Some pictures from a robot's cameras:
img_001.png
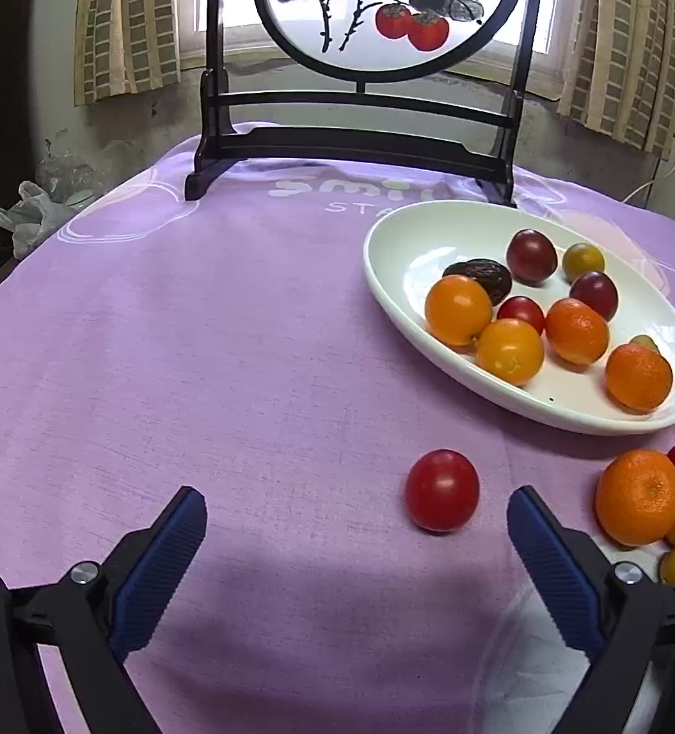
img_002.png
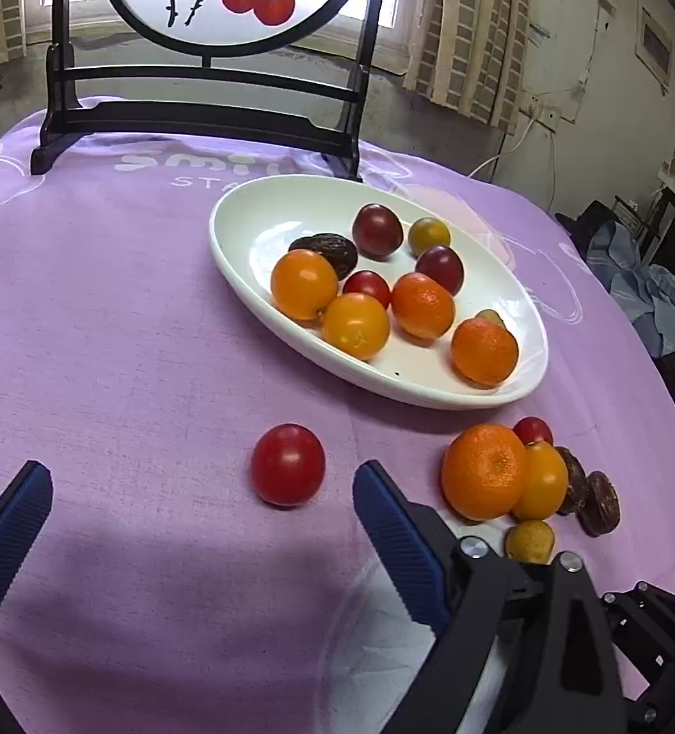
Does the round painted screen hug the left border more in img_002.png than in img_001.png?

yes

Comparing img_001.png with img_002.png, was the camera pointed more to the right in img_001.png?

no

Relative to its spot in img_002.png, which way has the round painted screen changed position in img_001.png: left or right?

right

